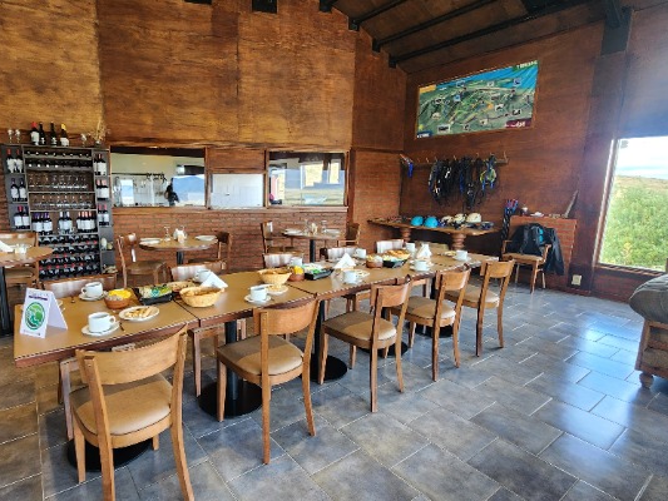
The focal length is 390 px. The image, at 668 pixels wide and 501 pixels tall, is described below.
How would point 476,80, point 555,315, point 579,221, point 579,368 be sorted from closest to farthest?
point 579,368 < point 555,315 < point 579,221 < point 476,80

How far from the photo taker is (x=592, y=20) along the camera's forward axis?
541 cm

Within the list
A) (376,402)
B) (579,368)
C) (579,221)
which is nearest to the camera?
(376,402)

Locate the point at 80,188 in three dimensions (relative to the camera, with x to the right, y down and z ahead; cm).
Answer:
(-380, -93, 579)

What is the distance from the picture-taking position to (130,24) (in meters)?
5.84

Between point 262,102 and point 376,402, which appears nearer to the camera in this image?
point 376,402

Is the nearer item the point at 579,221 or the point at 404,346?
the point at 404,346

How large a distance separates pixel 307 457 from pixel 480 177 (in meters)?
5.95

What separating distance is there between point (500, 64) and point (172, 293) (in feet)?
21.4

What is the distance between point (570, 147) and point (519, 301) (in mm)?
2508

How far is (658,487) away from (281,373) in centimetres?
214

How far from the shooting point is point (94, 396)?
1575mm

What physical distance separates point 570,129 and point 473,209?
1.99m

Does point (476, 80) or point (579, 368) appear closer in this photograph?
point (579, 368)

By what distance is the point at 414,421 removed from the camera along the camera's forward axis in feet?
8.50

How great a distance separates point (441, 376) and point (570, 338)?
6.01 ft

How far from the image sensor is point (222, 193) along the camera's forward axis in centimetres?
679

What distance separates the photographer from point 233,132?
663cm

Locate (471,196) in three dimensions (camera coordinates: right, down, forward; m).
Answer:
(2.53, -1.00, 7.08)

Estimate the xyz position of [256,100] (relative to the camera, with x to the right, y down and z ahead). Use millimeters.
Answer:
(-1356, -2611, 6721)

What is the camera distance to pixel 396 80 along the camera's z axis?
805 centimetres

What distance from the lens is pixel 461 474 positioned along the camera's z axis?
83.8 inches

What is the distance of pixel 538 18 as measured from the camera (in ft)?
18.9
